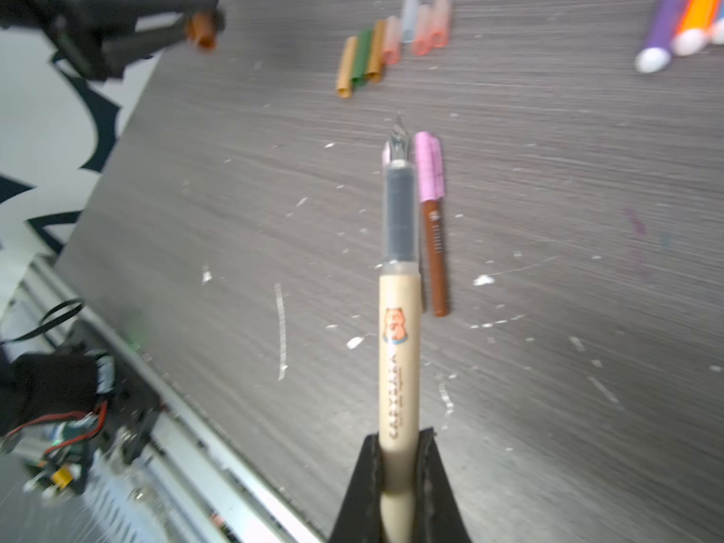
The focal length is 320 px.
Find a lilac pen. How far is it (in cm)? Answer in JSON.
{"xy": [653, 57], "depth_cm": 20.0}
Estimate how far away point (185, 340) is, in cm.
32.1
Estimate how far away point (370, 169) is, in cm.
28.1
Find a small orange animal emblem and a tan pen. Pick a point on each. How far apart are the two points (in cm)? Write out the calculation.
Small orange animal emblem: at (394, 319), depth ~ 8.9 cm
Tan pen: at (400, 275), depth ~ 8.8 cm
Gap across the image ~ 1.1 cm
Depth gap = 8.9 - 8.8 = 0.1 cm
Total distance = sqrt(gap across the image**2 + depth gap**2) = sqrt(1.1**2 + 0.1**2) = 1.1 cm
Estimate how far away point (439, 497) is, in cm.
6.8
